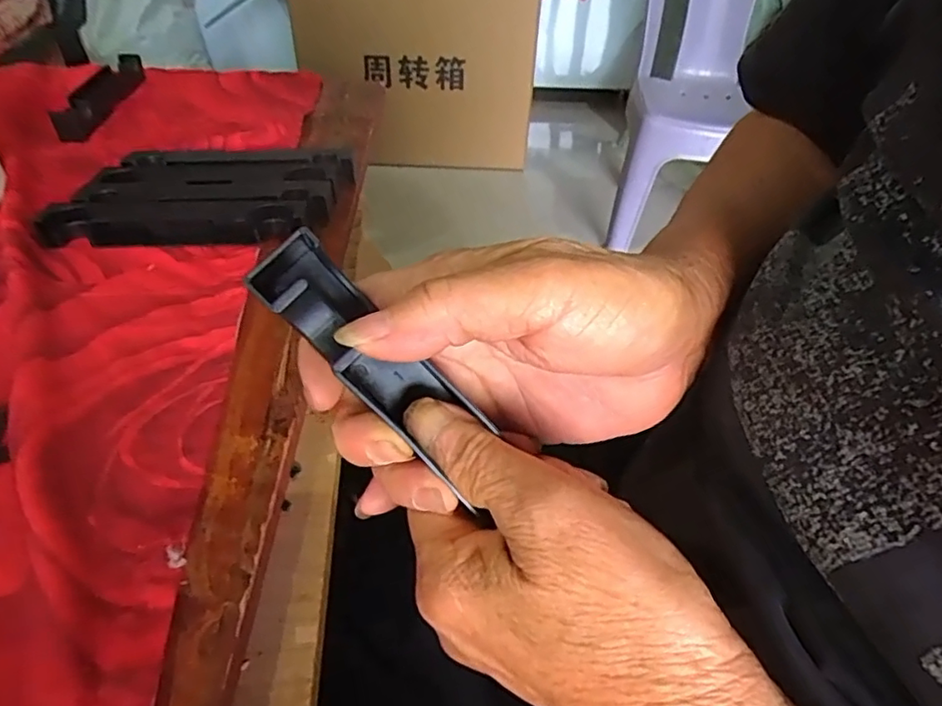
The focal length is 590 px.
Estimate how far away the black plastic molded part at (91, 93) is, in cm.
65.9
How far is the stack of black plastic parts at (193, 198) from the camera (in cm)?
48.8
